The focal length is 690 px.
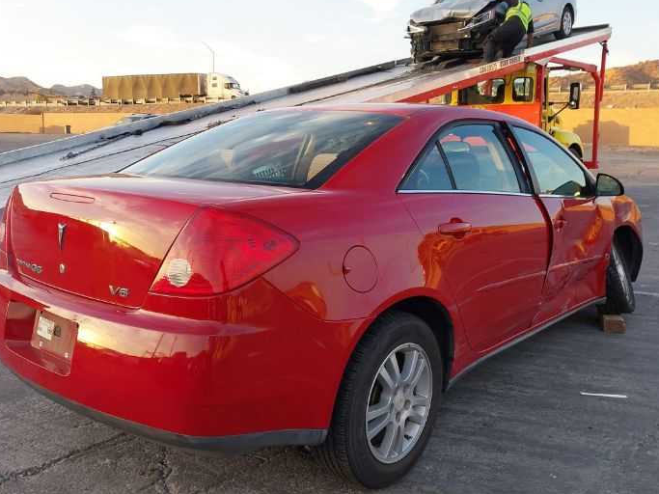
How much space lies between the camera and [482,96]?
12.1m

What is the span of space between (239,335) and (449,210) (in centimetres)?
130

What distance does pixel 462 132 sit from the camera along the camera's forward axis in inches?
141

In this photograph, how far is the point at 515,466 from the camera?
304 centimetres

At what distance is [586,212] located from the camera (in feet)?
14.5

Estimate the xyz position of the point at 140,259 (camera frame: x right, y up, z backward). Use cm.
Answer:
(-66, -4, -240)

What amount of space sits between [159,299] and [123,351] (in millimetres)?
216

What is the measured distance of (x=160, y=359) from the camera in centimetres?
226

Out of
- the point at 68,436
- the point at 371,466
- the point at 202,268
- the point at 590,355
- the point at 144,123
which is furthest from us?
the point at 144,123

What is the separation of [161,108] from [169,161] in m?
70.4

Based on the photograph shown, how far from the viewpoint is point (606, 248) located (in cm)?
474

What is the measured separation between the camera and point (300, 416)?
2463mm

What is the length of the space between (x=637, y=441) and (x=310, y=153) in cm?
207

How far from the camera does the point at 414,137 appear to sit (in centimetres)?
319

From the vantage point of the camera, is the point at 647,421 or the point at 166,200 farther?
the point at 647,421

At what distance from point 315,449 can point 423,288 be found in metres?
0.79

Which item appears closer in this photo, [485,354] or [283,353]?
[283,353]

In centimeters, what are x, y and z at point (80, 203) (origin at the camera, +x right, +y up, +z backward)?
(-96, 17, -265)

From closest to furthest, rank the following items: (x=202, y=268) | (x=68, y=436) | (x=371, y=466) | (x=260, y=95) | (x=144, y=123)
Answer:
(x=202, y=268) → (x=371, y=466) → (x=68, y=436) → (x=144, y=123) → (x=260, y=95)

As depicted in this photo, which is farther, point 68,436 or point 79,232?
point 68,436

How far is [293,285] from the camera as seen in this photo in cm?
237

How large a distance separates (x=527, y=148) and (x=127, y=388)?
2750mm

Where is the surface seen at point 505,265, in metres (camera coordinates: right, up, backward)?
(0.89, -0.10, -3.49)
